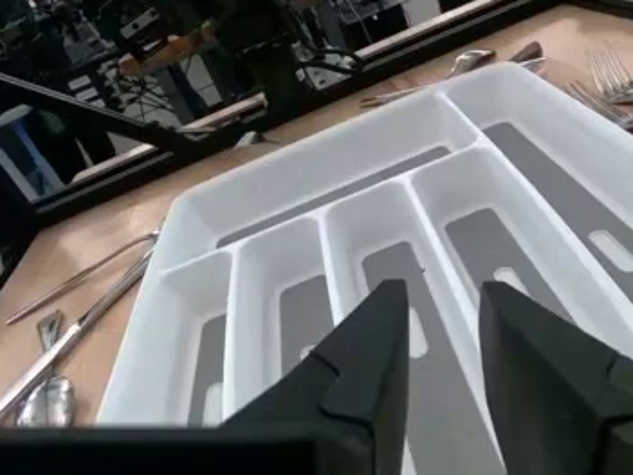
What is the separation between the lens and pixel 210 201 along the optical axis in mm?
511

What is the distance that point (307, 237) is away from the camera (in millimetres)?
396

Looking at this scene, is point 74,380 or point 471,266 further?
point 74,380

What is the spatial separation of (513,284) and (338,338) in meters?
0.243

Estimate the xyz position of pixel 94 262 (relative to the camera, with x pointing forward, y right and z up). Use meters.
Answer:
(0.599, -0.213, -0.024)

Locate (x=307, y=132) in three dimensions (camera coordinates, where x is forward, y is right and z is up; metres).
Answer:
(0.670, -0.009, 0.119)

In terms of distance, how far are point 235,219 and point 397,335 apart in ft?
1.455

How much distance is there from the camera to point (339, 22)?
2.683 meters

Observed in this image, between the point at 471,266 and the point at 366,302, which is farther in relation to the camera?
the point at 471,266

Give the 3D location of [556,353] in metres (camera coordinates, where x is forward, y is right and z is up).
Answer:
(0.074, 0.031, -0.015)

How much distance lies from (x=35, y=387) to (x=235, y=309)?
0.175 m

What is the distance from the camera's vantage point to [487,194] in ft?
1.215

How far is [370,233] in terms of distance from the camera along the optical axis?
0.395m

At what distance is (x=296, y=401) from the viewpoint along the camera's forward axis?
0.210ft

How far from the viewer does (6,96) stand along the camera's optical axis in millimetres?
721

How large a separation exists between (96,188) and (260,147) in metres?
0.236

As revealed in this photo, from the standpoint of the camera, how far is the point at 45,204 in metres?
0.797

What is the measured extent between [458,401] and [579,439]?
20.4cm

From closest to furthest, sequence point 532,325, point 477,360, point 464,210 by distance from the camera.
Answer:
point 532,325 → point 477,360 → point 464,210

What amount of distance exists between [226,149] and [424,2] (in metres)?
3.770

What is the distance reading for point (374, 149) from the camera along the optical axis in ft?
1.635

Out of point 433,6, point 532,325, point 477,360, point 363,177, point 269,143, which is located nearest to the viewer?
point 532,325

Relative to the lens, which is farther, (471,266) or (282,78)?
(282,78)
